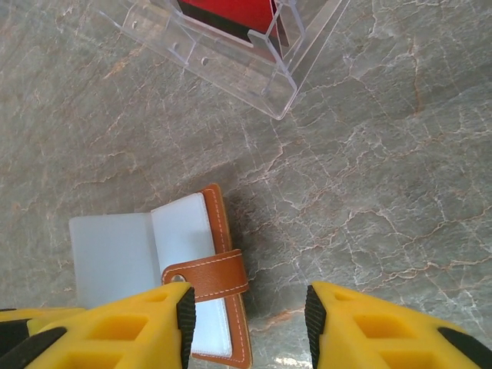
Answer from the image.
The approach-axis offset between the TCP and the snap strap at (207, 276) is 4.8 cm.
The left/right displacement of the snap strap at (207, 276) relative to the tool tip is 2.1 cm left.
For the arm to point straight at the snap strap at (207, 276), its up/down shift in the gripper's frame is 3.8 cm down.
